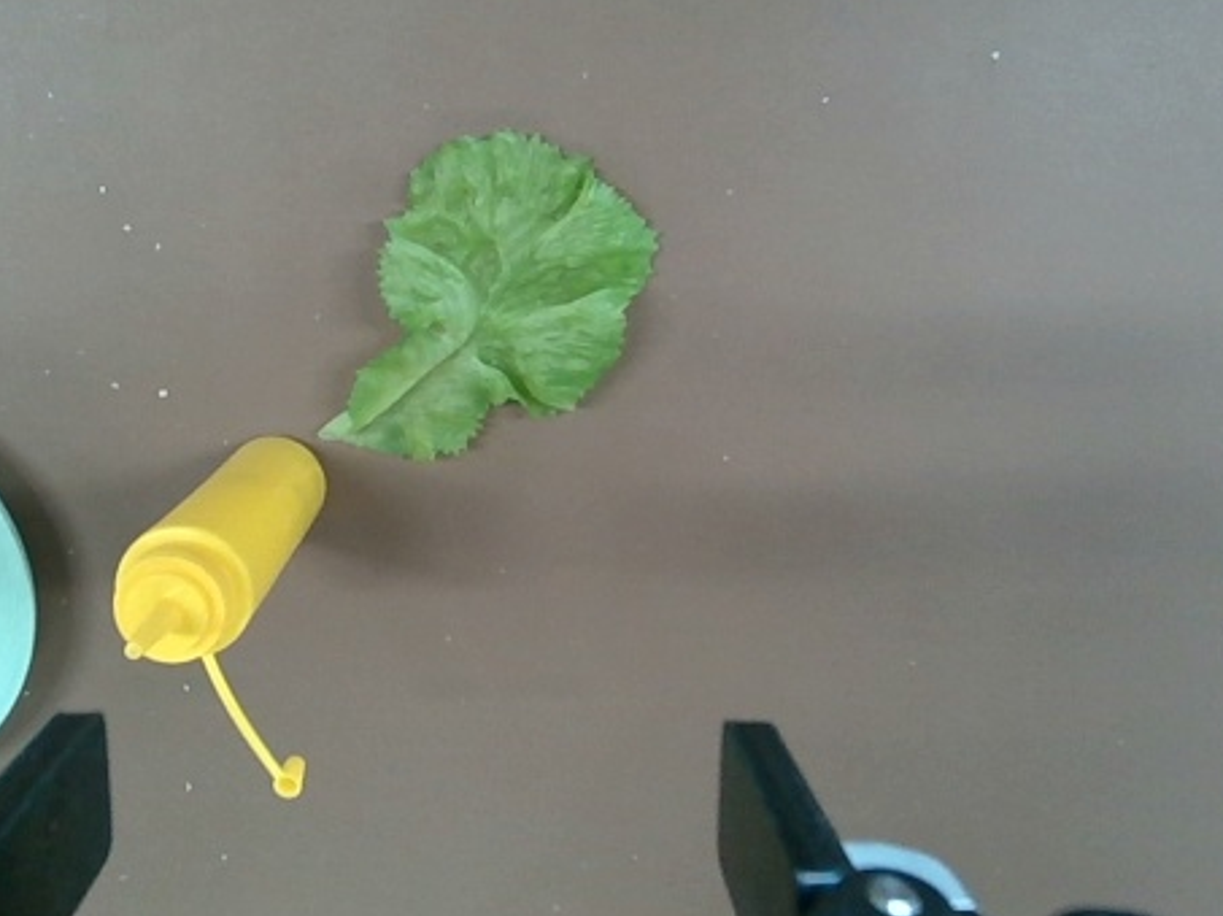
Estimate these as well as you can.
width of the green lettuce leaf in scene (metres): 0.108
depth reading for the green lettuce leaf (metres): 0.459
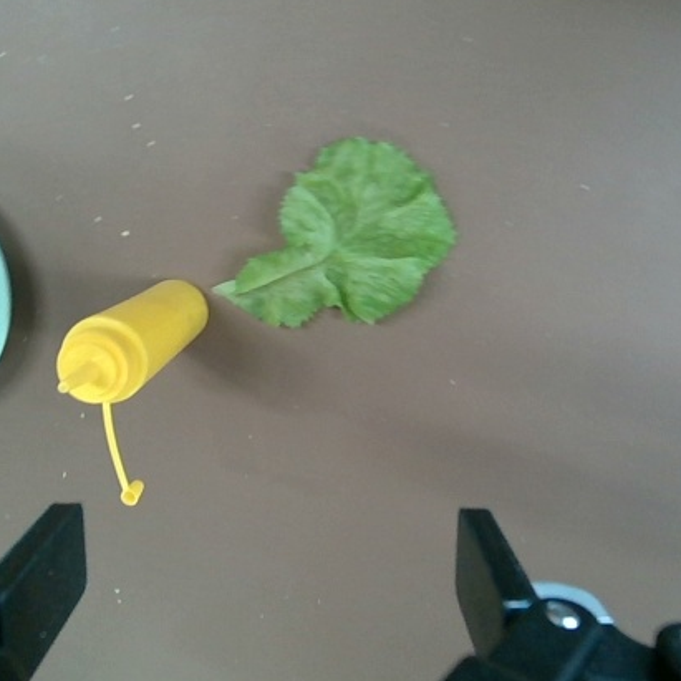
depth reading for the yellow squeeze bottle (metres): 0.324
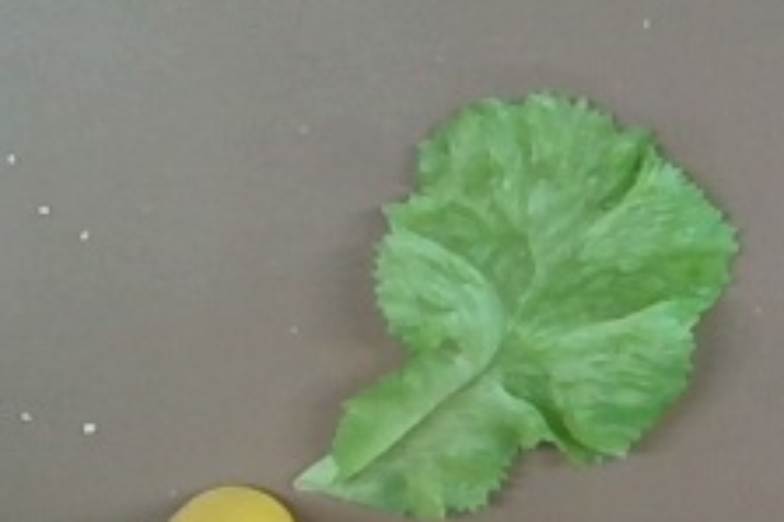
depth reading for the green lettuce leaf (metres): 0.459
